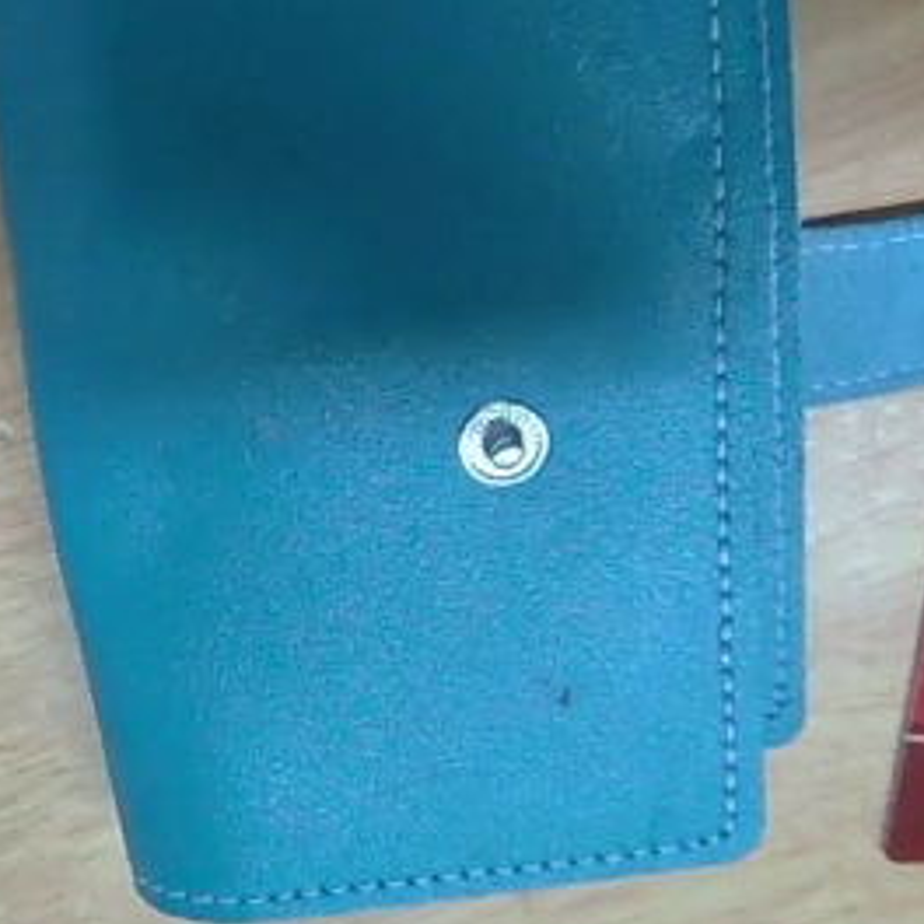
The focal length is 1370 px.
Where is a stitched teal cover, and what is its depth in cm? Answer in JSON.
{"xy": [362, 169], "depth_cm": 12.2}
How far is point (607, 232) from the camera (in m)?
0.126
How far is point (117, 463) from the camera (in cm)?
12.9
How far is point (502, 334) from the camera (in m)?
0.127
